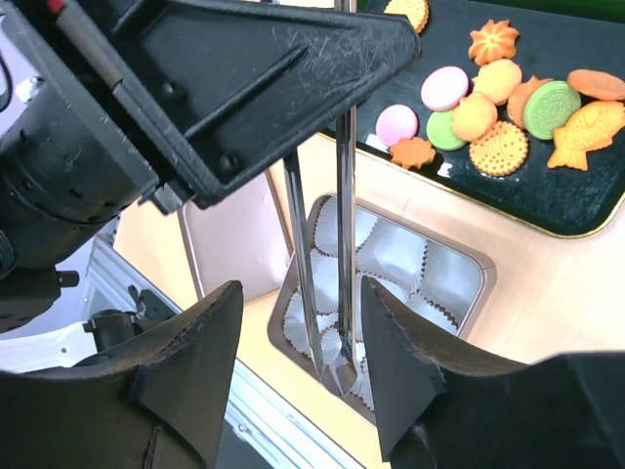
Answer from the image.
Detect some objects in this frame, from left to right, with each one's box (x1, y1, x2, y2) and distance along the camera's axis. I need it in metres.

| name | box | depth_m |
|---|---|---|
| beige rectangular tray | [179, 173, 290, 302] | 0.532 |
| beige rectangular tray | [268, 194, 496, 424] | 0.324 |
| gray compartment tray | [268, 194, 496, 423] | 0.365 |
| black serving tray | [357, 0, 625, 237] | 0.317 |
| pink round cookie | [376, 105, 418, 147] | 0.397 |
| orange flower-shaped cookie | [390, 137, 436, 169] | 0.372 |
| pink round cookie | [421, 66, 469, 111] | 0.363 |
| green round cookie | [426, 109, 466, 151] | 0.370 |
| light orange round cookie | [451, 93, 497, 142] | 0.332 |
| orange flower-shaped cookie | [469, 20, 520, 66] | 0.338 |
| light orange round cookie | [470, 121, 528, 177] | 0.334 |
| light orange round cookie | [473, 59, 522, 106] | 0.331 |
| brown oval cookie | [507, 75, 553, 129] | 0.315 |
| green round cookie | [523, 81, 581, 140] | 0.302 |
| orange fish-shaped cracker | [547, 101, 625, 171] | 0.291 |
| brown oval cookie | [566, 69, 625, 101] | 0.287 |

